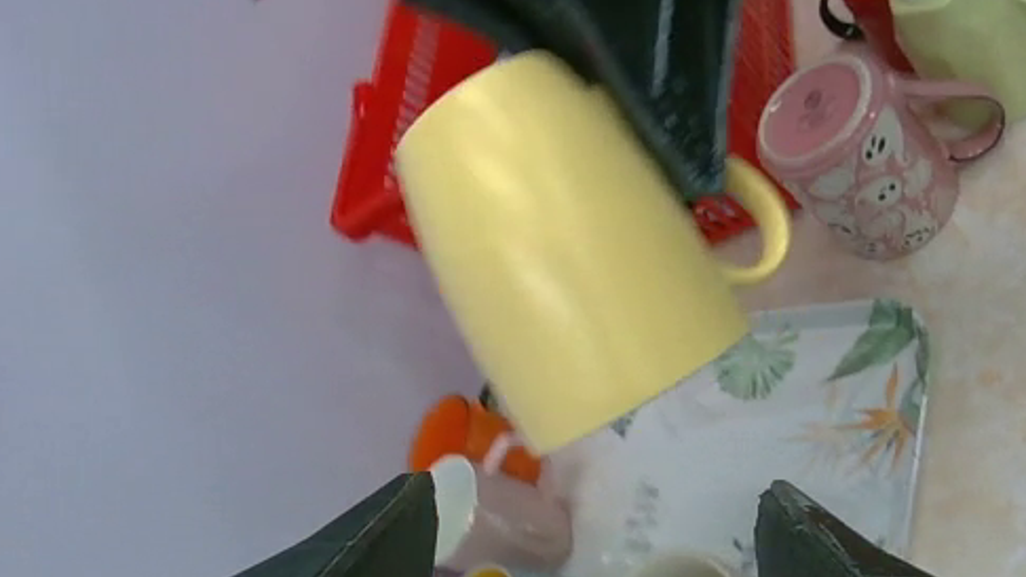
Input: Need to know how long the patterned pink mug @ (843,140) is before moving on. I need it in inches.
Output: ~5.3 inches
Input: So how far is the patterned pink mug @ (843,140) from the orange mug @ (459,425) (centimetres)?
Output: ~39.3 centimetres
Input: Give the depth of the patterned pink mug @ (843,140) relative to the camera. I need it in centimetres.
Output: ~47.3 centimetres
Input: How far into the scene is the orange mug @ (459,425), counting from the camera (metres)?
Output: ~0.715 metres
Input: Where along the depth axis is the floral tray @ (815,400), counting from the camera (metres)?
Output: ~0.559 metres
